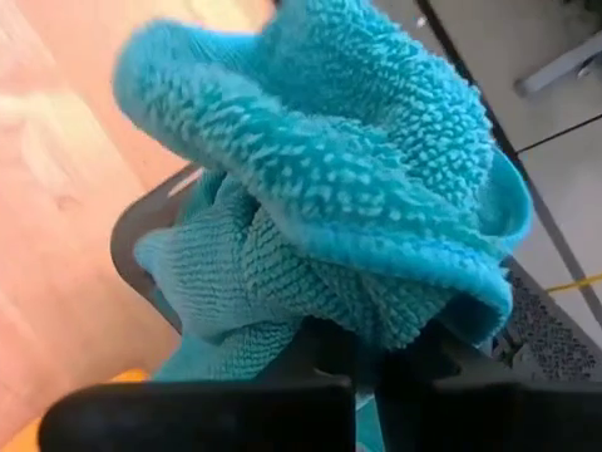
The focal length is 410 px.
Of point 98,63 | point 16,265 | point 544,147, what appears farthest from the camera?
point 544,147

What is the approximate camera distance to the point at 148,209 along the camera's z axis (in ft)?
0.663

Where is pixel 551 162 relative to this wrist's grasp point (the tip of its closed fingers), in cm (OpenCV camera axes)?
(112.7, -30.9, 168.1)

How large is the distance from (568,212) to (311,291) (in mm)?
2105

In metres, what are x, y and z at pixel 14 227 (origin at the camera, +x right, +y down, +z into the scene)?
(-0.163, 0.001, 0.239)

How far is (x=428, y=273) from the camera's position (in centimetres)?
6.9

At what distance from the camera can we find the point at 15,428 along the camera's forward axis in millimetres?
226

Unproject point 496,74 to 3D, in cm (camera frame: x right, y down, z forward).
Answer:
(85.2, -66.0, 172.5)

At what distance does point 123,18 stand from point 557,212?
195.6cm

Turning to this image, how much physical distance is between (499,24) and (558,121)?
0.529 metres

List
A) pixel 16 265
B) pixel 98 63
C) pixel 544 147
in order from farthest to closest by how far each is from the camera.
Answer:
1. pixel 544 147
2. pixel 98 63
3. pixel 16 265

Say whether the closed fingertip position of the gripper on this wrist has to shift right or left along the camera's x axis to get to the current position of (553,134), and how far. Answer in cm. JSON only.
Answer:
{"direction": "right", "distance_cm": 115.4}

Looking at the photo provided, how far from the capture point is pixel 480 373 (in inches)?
2.36

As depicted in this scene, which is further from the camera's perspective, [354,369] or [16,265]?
[16,265]

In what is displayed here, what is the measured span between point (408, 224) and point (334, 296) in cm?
2.1

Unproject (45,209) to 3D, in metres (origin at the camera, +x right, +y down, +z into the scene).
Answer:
(-0.150, -0.010, 0.246)

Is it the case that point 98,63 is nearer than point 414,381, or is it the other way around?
point 414,381

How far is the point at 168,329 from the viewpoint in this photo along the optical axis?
260 millimetres

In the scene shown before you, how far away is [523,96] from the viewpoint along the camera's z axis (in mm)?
1777

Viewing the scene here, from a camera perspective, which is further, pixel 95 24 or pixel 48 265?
pixel 95 24

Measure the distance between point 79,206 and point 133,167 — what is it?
40 millimetres

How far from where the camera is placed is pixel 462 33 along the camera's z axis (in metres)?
1.676

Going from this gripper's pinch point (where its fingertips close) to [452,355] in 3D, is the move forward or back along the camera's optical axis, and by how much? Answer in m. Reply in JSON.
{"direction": "back", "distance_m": 0.043}

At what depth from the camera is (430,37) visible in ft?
5.284

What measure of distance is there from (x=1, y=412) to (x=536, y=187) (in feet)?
6.376

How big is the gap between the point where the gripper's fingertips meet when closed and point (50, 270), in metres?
0.210

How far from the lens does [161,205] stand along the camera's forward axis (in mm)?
201
